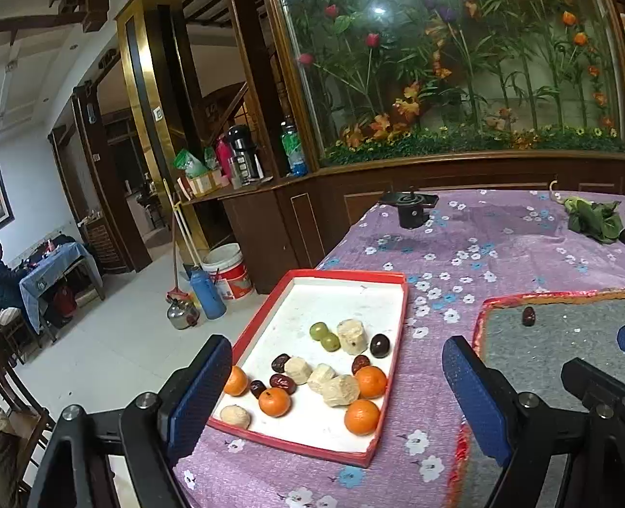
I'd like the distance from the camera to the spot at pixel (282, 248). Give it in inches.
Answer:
69.8 inches
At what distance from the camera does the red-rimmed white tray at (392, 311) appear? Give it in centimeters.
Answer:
40.8 centimeters
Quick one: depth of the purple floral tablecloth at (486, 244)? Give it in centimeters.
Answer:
49.5 centimeters
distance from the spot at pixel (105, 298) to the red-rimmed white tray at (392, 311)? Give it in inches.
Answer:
138.8 inches
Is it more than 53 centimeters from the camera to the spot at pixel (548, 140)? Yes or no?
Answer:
yes
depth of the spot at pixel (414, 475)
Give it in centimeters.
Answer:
19.8 centimeters
